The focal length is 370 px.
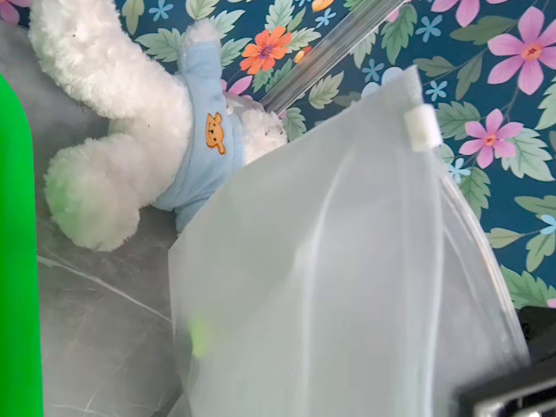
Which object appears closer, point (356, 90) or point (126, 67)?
point (126, 67)

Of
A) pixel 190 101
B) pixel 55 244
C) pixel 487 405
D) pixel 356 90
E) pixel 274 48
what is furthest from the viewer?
pixel 356 90

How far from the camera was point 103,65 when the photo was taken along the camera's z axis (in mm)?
261

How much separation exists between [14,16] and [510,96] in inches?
23.97

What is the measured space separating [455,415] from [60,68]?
0.941ft

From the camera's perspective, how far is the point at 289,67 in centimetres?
67.0

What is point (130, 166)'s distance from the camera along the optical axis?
10.63 inches

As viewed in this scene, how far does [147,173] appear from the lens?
0.980 feet

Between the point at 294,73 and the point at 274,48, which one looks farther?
the point at 294,73

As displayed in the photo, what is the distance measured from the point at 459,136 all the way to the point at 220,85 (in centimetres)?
38.4

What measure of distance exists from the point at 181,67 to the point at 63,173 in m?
0.191

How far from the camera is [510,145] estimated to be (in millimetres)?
566

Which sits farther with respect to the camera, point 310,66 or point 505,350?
point 310,66

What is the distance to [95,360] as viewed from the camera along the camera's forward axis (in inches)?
9.96

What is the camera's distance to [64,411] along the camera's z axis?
0.221 meters

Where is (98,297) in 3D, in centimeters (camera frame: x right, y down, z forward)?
(-14.8, 6.8, 27.9)

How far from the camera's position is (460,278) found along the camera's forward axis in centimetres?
12.8

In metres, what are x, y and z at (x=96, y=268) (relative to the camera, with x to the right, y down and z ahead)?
(-0.155, 0.048, 0.289)

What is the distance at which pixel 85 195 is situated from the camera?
23.1cm

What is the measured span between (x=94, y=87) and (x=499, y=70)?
1.736ft

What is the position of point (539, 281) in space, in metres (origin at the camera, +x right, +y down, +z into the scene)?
(0.347, 0.097, 0.555)

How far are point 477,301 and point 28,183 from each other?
20.5 centimetres

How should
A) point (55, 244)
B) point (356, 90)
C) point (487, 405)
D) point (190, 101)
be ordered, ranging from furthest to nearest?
1. point (356, 90)
2. point (190, 101)
3. point (55, 244)
4. point (487, 405)
